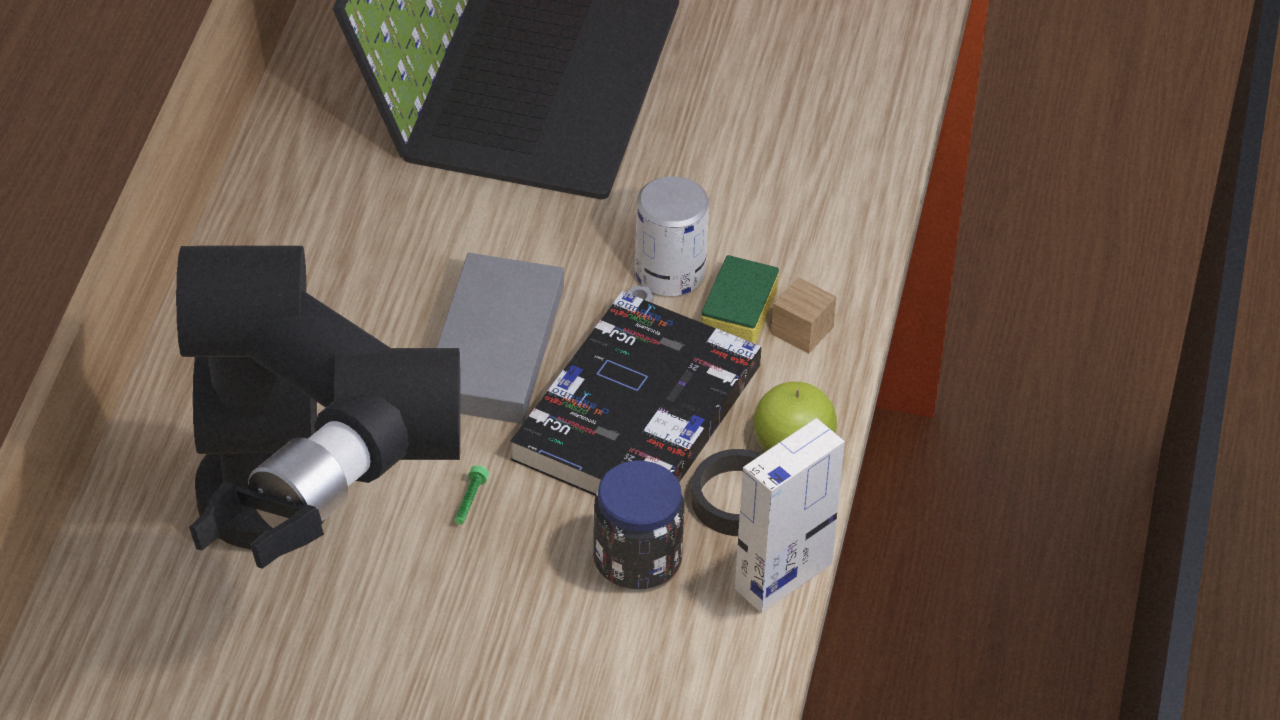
> Does the sponge located at [741, 297] surpass 0.04 metres in width?
yes
> Estimate the actual length of the can located at [671, 236]. Answer in m.
Maybe 0.13 metres.
> Can you estimate how wide the box located at [501, 332] actually is, in m?
I'd estimate 0.11 metres.
> the can located at [671, 236] how wide
Answer in m.
About 0.07 metres across.
> Along the viewing direction, how far away is the box located at [501, 332], in m?
It's 3.37 metres away.
